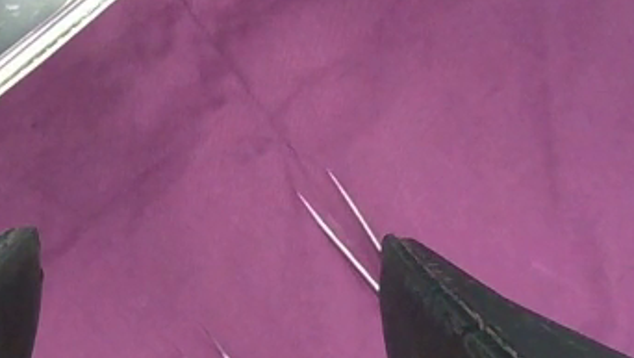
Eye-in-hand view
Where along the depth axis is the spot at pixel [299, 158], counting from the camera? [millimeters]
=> about 333 mm
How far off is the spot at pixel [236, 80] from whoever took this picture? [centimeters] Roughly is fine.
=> about 32 cm
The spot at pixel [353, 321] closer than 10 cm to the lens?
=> nope
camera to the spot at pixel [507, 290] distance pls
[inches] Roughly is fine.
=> about 15 in
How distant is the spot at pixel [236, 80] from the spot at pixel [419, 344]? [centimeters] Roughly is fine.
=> about 22 cm
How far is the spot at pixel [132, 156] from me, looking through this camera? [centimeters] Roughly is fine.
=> about 31 cm
